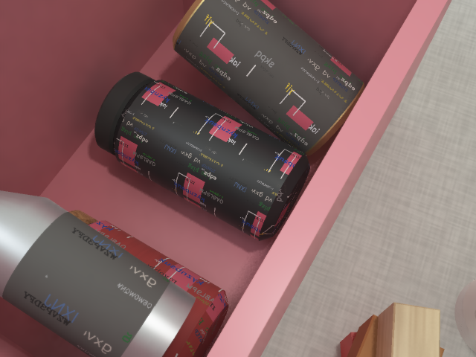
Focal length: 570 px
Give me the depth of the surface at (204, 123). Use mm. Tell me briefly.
Looks like 358 mm.
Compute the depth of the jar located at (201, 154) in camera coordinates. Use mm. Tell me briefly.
I'd estimate 351 mm.
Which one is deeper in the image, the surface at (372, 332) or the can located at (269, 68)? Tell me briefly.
That would be the can located at (269, 68).
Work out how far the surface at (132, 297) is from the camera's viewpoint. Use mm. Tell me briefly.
259 mm or so.
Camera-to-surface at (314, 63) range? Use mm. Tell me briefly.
It's about 366 mm away.
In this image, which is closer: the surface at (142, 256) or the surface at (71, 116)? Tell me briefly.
The surface at (142, 256) is the nearer one.
